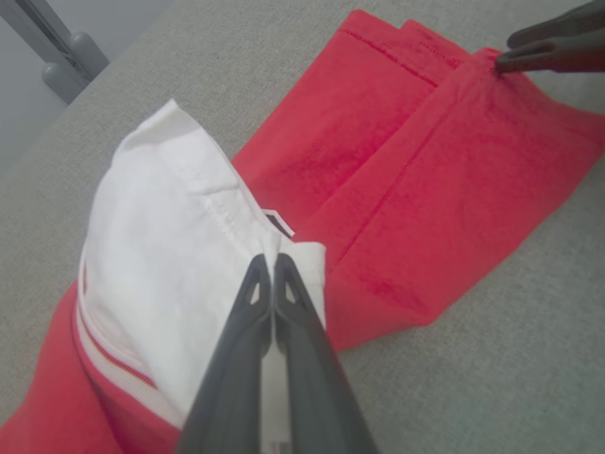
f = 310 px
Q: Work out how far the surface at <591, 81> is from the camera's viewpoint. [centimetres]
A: 20.8cm or so.
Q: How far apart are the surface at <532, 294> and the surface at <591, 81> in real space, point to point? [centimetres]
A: Looks like 16.0cm.
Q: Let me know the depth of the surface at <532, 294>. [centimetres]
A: Somewhere near 16.0cm.
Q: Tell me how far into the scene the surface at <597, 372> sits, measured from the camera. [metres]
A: 0.150m from the camera.
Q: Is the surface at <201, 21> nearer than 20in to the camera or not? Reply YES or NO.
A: YES
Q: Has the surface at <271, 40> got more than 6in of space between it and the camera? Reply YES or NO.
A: YES
